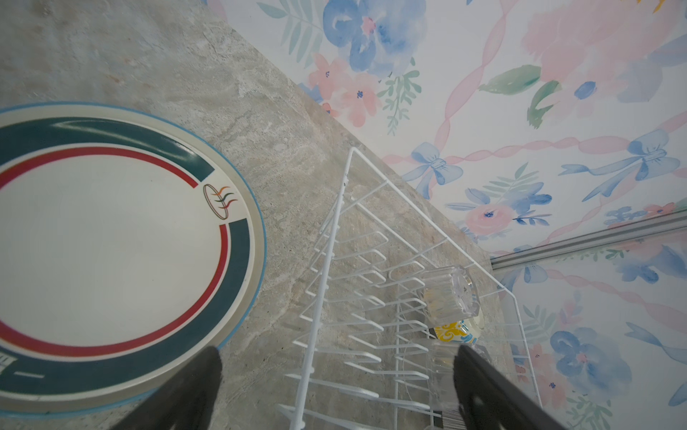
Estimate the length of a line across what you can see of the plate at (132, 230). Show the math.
Real size ≈ 20.1 cm
Opposite edges: (132, 111), (132, 397)
Size in the image = 397 - 111 = 286 px
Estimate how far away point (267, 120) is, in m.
0.350
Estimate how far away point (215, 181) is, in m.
0.230
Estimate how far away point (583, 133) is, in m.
0.464
